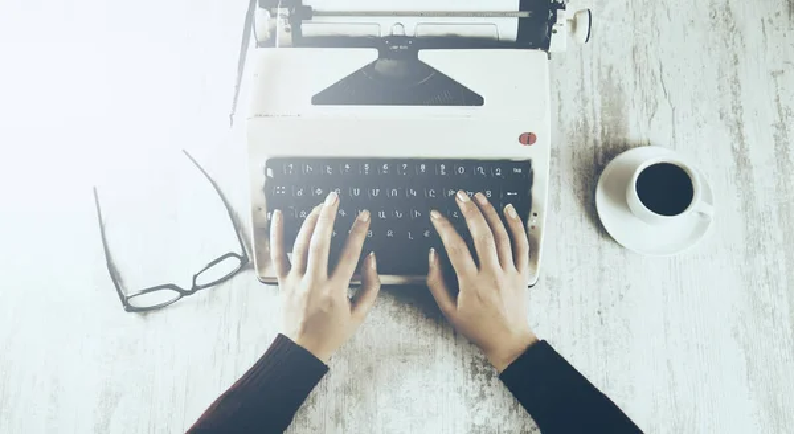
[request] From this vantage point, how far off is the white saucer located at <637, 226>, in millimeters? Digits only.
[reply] 1003
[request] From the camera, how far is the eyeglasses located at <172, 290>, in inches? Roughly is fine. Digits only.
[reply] 40
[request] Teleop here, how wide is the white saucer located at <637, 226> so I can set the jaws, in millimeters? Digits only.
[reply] 114
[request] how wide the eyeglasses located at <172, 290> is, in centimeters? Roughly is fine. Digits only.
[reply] 14
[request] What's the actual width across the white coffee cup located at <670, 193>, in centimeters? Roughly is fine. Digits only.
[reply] 7
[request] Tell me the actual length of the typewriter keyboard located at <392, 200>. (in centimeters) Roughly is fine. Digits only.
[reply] 25
